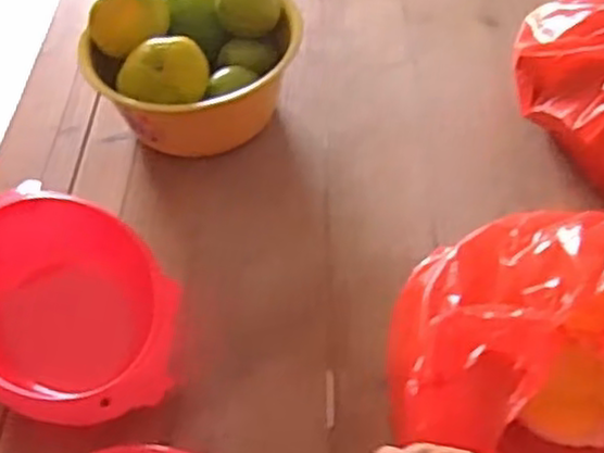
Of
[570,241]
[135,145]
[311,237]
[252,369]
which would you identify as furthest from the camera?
[135,145]

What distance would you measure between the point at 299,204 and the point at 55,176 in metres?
0.214

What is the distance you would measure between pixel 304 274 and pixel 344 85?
214 millimetres

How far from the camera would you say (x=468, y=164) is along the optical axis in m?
0.648

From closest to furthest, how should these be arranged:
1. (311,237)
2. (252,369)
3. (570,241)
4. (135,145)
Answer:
(570,241)
(252,369)
(311,237)
(135,145)

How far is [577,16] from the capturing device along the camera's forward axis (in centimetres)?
63.6

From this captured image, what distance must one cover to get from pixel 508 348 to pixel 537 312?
1.04 inches

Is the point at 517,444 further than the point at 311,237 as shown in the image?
No

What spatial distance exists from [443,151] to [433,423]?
0.270 metres

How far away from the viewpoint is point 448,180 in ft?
2.091

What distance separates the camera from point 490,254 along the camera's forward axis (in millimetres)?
530

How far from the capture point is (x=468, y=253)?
534 mm

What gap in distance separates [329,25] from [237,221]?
263mm

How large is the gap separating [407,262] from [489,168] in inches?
4.53

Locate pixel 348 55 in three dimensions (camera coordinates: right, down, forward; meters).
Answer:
(0.043, -0.163, 0.748)

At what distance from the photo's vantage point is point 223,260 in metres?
0.599

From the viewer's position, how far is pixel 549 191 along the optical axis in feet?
2.046

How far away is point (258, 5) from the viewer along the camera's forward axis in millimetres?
662

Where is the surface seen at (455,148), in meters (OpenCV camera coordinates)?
(0.125, -0.066, 0.662)

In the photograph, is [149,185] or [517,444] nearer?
[517,444]

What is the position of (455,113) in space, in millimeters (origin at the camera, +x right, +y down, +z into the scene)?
(130, -99, 690)

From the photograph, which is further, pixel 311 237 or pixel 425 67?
pixel 425 67

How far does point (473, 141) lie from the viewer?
2.181 ft
